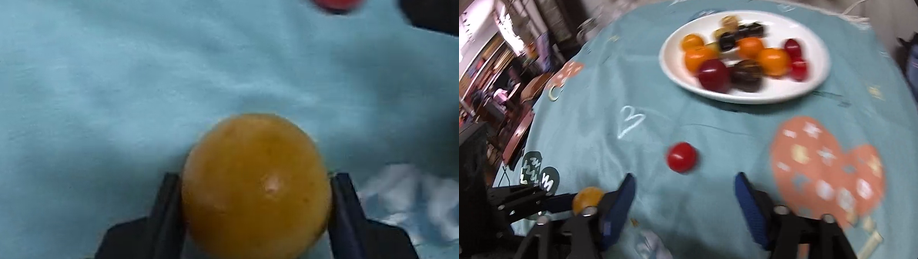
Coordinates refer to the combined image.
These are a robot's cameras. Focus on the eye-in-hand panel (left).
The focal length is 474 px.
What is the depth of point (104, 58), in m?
0.157
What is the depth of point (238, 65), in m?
0.168
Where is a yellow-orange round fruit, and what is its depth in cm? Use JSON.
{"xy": [255, 187], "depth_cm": 10.0}
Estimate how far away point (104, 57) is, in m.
0.157
